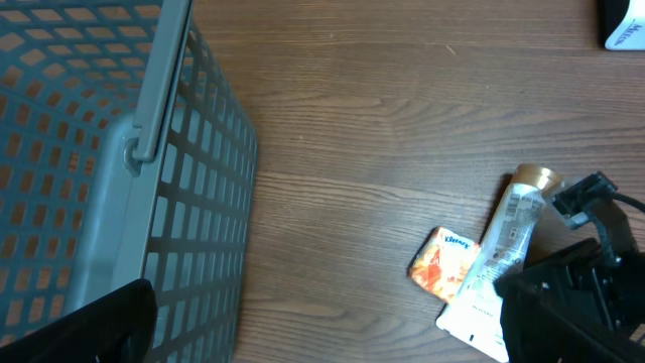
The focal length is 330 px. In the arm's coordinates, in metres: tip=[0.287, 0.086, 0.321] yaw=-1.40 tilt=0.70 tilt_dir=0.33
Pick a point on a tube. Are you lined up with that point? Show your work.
Tube: at (469, 318)
Going straight down, the gripper lands at: (358, 270)
Error right in the image ≈ 0.123 m
Error up in the image ≈ -0.050 m
Image right, in the arm's axes = (cos(yaw), sin(yaw)) = (cos(-1.40), sin(-1.40)) = (0.170, -0.985)
Image up, in the arm's axes = (-sin(yaw), cos(yaw)) = (0.985, 0.170)
Move = error right × image right + error up × image up = 0.123 × (0.170, -0.985) + (-0.050) × (0.985, 0.170) = (-0.028, -0.130) m
Goal = tip + move = (0.287, 0.086) + (-0.028, -0.130) = (0.259, -0.044) m
Length of the move = √((-0.028)² + (-0.130)²) = 0.133 m
Lined up (within 0.02 m)? 0.133 ≥ 0.02, so no
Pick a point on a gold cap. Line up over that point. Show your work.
Gold cap: at (534, 175)
Going straight down, the gripper lands at: (358, 270)
Error right in the image ≈ 0.198 m
Error up in the image ≈ 0.105 m
Image right, in the arm's axes = (cos(yaw), sin(yaw)) = (cos(-1.40), sin(-1.40)) = (0.170, -0.985)
Image up, in the arm's axes = (-sin(yaw), cos(yaw)) = (0.985, 0.170)
Move = error right × image right + error up × image up = 0.198 × (0.170, -0.985) + 0.105 × (0.985, 0.170) = (0.137, -0.177) m
Goal = tip + move = (0.287, 0.086) + (0.137, -0.177) = (0.424, -0.091) m
Length of the move = √(0.137² + (-0.177)²) = 0.224 m
Lined up to begin with (within 0.02 m)? 0.224 ≥ 0.02, so no
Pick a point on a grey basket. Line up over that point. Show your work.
Grey basket: at (86, 45)
Going straight down, the gripper lands at: (358, 270)
Error right in the image ≈ -0.290 m
Error up in the image ≈ 0.240 m
Image right, in the arm's axes = (cos(yaw), sin(yaw)) = (cos(-1.40), sin(-1.40)) = (0.170, -0.985)
Image up, in the arm's axes = (-sin(yaw), cos(yaw)) = (0.985, 0.170)
Move = error right × image right + error up × image up = -0.290 × (0.170, -0.985) + 0.240 × (0.985, 0.170) = (0.187, 0.326) m
Goal = tip + move = (0.287, 0.086) + (0.187, 0.326) = (0.474, 0.412) m
Length of the move = √(0.187² + 0.326²) = 0.376 m
Lined up to begin with (within 0.02 m)? 0.376 ≥ 0.02, so no
